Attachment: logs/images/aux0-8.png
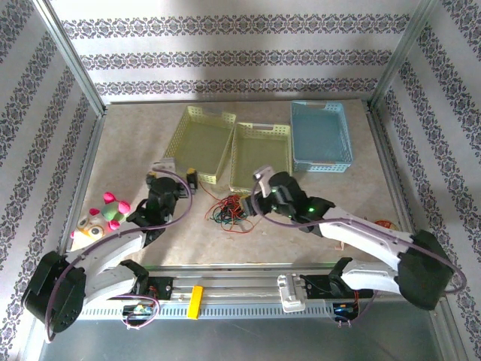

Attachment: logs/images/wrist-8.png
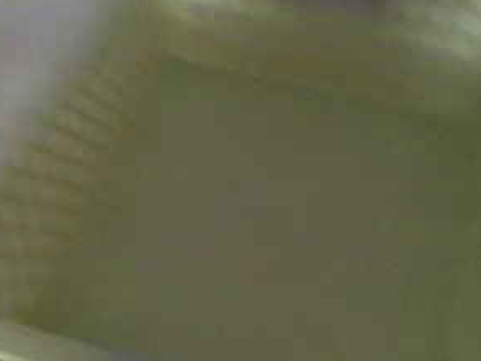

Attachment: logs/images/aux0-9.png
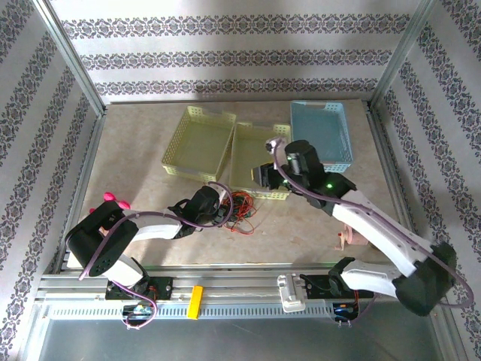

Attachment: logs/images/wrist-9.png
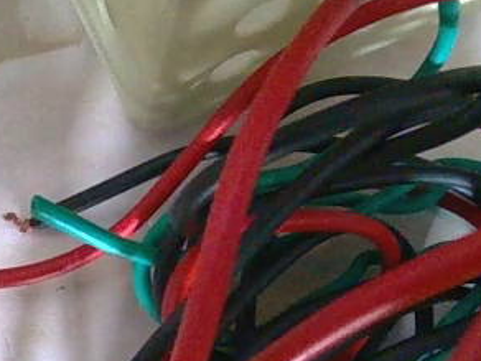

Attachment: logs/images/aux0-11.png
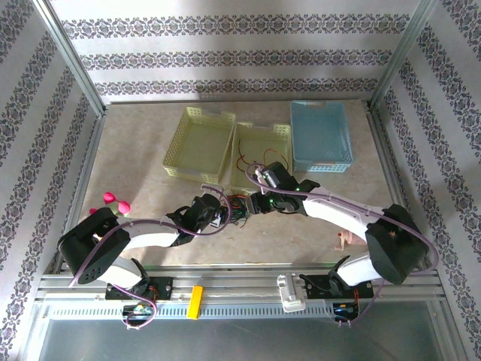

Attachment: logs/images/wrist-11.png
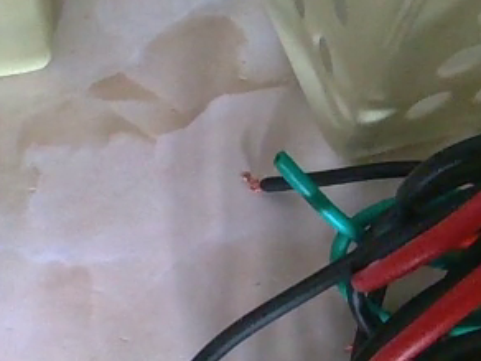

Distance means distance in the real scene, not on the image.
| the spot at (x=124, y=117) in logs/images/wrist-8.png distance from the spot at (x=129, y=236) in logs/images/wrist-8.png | 7.0 cm. |
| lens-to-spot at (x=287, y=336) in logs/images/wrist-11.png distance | 13.1 cm. |
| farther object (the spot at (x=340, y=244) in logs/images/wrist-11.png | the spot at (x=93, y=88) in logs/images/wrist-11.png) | The spot at (x=93, y=88) in logs/images/wrist-11.png. |
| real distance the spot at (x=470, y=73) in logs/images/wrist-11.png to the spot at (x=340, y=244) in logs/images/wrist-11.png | 3.9 cm. |
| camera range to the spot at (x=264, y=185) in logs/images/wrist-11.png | 14.4 cm. |
